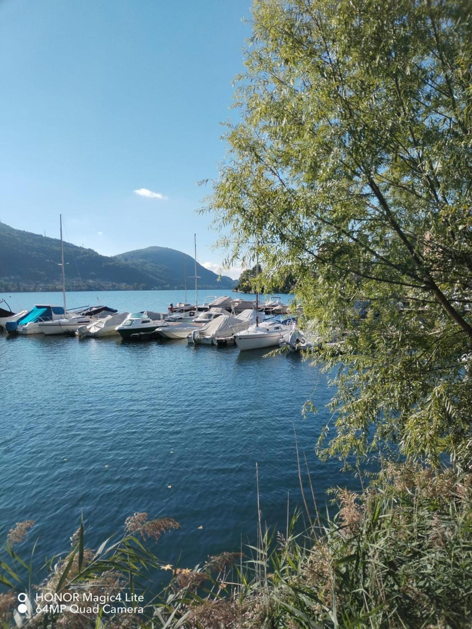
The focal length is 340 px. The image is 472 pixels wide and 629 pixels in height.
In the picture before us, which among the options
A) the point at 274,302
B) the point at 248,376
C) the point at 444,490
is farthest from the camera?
the point at 274,302

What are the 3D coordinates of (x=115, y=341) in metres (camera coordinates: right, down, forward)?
(-14.16, 3.15, 39.69)

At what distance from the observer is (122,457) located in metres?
12.9

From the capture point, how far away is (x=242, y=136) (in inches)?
269

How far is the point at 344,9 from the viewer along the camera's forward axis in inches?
216

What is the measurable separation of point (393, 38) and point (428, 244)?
3179 millimetres

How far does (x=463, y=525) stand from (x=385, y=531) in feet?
3.05

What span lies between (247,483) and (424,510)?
7.24m

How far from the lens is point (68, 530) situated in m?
9.02

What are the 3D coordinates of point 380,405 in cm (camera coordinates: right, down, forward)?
(286, 180, 669)

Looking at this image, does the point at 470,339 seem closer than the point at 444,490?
No

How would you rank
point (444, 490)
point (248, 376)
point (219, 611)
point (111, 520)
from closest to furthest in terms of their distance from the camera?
point (219, 611), point (444, 490), point (111, 520), point (248, 376)

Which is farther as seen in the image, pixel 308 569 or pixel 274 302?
pixel 274 302

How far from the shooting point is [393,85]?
5543 mm

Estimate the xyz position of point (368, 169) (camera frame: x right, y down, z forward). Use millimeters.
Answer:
(2119, -2315, 5418)

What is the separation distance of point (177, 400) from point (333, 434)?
9.18 meters

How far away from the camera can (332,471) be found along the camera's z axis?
11.9 meters

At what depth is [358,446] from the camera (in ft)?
24.1

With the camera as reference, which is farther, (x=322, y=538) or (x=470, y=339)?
(x=470, y=339)

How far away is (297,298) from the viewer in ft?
24.5

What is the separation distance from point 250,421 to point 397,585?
13.0 m

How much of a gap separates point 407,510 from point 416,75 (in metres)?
6.73

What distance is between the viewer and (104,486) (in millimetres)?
10977
